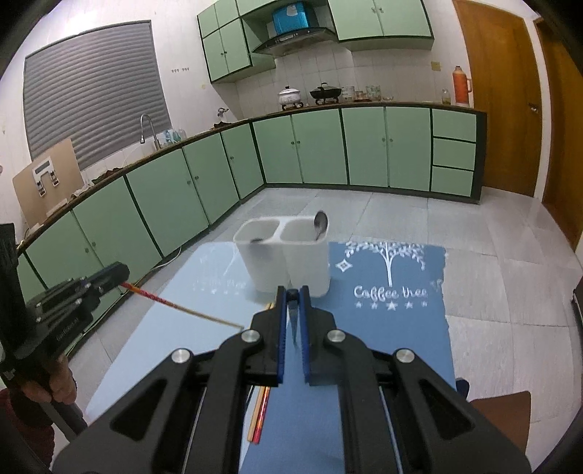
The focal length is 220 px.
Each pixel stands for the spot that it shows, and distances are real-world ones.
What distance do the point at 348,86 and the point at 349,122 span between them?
13.29 inches

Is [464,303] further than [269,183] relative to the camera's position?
No

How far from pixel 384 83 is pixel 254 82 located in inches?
61.21

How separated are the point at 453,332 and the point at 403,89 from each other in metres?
2.06

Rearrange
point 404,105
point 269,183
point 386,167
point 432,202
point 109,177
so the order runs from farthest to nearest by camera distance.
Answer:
1. point 269,183
2. point 386,167
3. point 432,202
4. point 404,105
5. point 109,177

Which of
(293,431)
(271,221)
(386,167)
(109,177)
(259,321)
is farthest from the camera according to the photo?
(386,167)

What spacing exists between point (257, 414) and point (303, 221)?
307mm

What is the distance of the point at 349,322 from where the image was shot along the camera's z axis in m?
0.33

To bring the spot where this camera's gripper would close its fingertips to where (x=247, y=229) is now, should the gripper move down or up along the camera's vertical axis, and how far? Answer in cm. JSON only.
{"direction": "up", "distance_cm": 5.4}

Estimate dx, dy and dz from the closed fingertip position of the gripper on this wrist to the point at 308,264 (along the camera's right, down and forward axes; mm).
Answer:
(24, 3, 214)

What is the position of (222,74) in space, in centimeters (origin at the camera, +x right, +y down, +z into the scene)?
(-78.6, -184.1, 191.3)

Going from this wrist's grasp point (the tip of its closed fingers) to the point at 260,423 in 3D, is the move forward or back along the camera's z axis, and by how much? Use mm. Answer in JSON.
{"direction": "forward", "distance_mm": 82}

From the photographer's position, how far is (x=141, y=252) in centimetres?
132.7

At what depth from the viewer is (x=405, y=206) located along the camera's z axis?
157.0 centimetres

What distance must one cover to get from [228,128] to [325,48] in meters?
1.34

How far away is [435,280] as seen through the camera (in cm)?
36.5

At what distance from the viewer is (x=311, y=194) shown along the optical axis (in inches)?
80.68

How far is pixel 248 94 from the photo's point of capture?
2403 millimetres

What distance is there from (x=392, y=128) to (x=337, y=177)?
695mm

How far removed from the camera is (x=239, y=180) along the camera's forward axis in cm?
206.4

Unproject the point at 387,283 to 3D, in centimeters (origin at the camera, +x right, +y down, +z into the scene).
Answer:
(17.3, 8.2, 37.6)

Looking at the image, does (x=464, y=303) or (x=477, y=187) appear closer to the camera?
(x=464, y=303)

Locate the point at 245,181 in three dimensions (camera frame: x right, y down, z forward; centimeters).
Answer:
(-47.4, -56.6, 214.2)

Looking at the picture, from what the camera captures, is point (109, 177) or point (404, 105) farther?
point (404, 105)

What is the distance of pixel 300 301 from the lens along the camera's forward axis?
0.383 feet

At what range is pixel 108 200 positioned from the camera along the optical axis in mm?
1053

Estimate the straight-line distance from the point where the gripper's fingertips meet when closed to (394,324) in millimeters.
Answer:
256
